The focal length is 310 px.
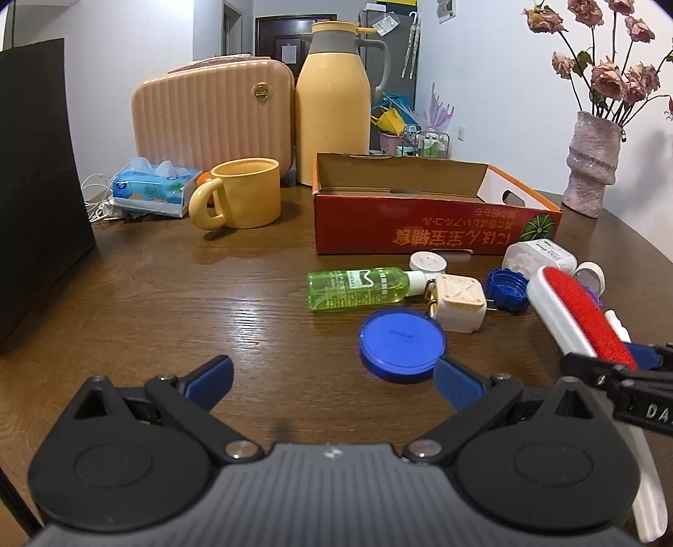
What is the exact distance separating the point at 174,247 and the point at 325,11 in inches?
187.83

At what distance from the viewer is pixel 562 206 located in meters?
0.584

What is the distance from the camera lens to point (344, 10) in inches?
127.34

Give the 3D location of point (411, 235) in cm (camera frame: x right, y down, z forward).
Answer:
(8.5, -5.0, 33.9)

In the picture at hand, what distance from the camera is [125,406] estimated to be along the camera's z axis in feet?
0.225

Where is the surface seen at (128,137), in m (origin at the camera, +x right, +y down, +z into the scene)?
(-1.910, -1.323, 2.216)

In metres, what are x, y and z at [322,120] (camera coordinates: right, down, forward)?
(-0.021, -0.271, 0.482)

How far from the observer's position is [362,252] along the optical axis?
35.0 cm

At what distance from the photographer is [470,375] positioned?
0.106 metres

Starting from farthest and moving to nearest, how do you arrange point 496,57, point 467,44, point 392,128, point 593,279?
point 392,128
point 467,44
point 496,57
point 593,279

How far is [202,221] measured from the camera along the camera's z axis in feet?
1.190

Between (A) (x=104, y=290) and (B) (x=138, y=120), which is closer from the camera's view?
(A) (x=104, y=290)

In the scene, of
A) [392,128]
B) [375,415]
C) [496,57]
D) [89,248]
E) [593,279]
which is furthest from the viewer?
[392,128]

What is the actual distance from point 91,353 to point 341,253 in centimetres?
28.0

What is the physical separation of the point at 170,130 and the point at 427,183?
0.473 m

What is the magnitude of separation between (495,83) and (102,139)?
10.580 ft

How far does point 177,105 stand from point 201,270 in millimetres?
338

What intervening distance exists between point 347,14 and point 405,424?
16.299 feet

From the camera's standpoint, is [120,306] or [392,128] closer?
[120,306]

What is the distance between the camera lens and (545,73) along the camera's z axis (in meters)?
0.819

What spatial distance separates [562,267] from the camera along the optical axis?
0.889 feet

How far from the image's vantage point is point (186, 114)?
0.447 metres
